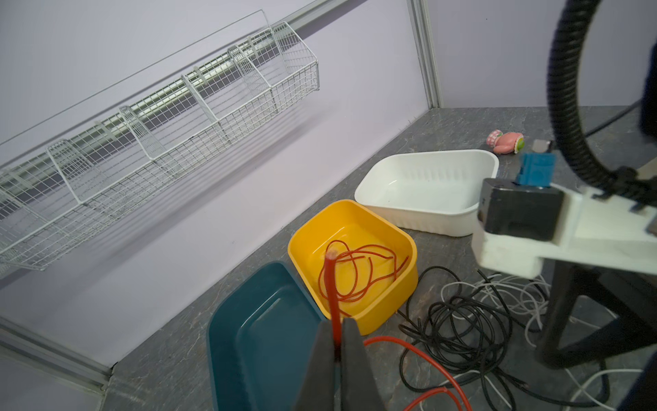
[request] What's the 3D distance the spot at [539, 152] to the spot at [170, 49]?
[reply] It comes to 23.8 in.
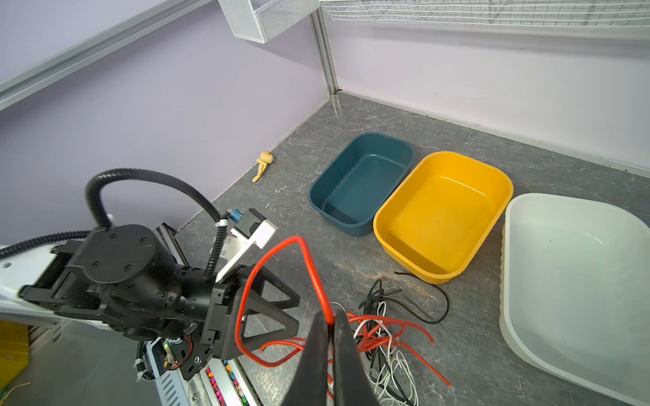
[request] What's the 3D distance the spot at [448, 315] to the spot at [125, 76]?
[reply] It comes to 30.1 in.
